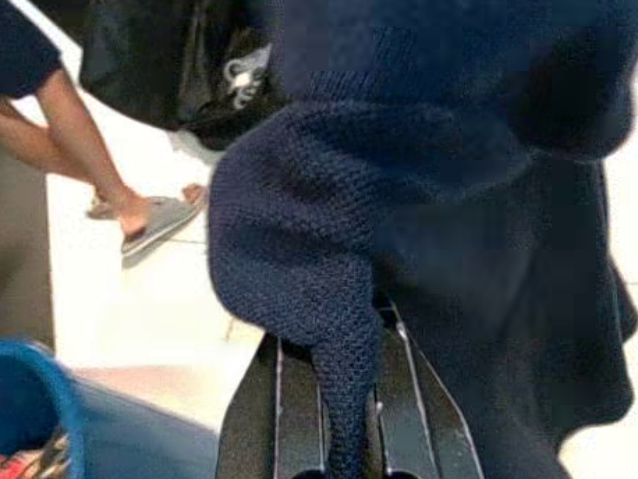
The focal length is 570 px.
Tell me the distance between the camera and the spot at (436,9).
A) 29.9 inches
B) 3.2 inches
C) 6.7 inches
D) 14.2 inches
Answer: B) 3.2 inches
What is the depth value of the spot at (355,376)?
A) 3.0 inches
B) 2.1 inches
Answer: A) 3.0 inches
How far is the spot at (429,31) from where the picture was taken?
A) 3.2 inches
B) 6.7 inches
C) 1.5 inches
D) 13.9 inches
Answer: A) 3.2 inches
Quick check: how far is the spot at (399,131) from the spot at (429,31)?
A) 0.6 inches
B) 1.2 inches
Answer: A) 0.6 inches
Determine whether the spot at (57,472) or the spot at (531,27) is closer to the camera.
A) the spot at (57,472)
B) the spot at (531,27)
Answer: B) the spot at (531,27)
